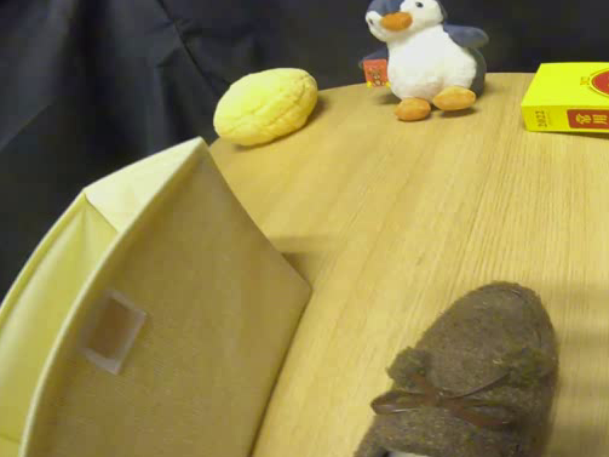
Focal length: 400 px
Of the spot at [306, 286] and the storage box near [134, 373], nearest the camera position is the storage box near [134, 373].
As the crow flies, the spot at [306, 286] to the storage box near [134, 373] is 181 mm.
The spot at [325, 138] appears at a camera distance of 574 mm.
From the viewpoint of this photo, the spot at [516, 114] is 429 mm away.
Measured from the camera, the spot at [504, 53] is 566 mm away.
